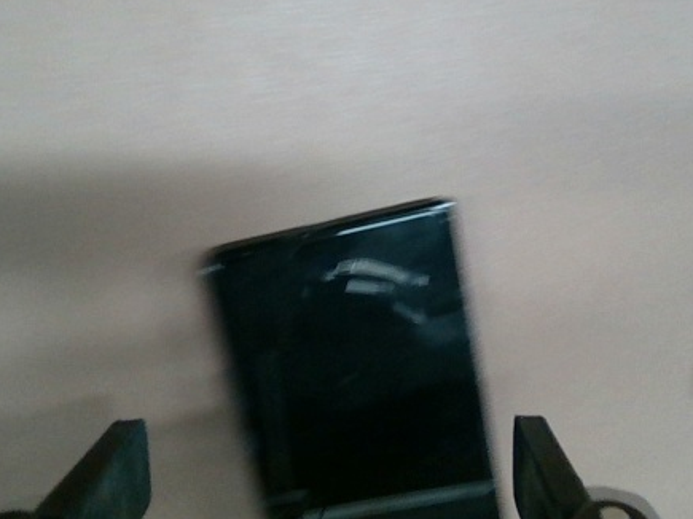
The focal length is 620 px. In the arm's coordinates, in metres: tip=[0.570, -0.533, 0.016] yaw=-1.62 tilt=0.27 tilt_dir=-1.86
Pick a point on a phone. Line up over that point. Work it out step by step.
Phone: at (351, 365)
Going straight down, the gripper lands at: (325, 408)
Gap right in the image ≈ 0.007 m
Gap up in the image ≈ 0.011 m
Image right, in the arm's axes = (cos(yaw), sin(yaw)) = (cos(-1.62), sin(-1.62)) = (-0.049, -0.999)
Image up, in the arm's axes = (-sin(yaw), cos(yaw)) = (0.999, -0.049)
Move = gap right × image right + gap up × image up = 0.007 × (-0.049, -0.999) + 0.011 × (0.999, -0.049) = (0.011, -0.008) m
Goal = tip + move = (0.570, -0.533) + (0.011, -0.008) = (0.581, -0.541) m
Length of the move = √(0.011² + (-0.008)²) = 0.014 m
Already lined up (within 0.02 m)? 0.014 < 0.02, so yes
